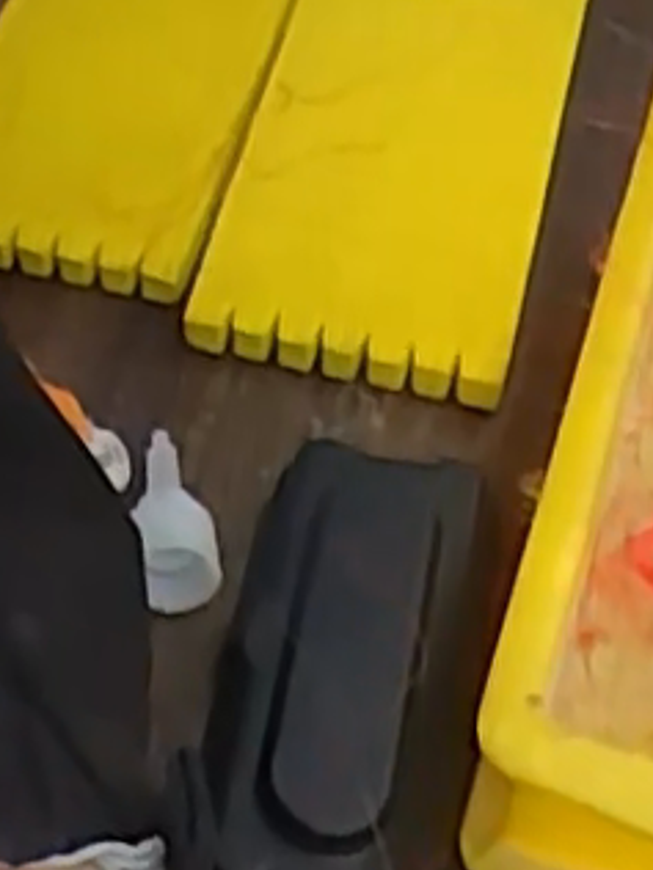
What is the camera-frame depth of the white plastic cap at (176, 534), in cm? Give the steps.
Edge pixels: (155, 430), (190, 611)
Actual span across the line of sight: about 4.2 cm
Span in pixels = sqrt((190 - 155)^2 + (611 - 430)^2) = 184 px
Focal length: about 1530 px
Distance = focal length * actual span / span in pixels = 1530 * 4.2 / 184 = 34.9 cm
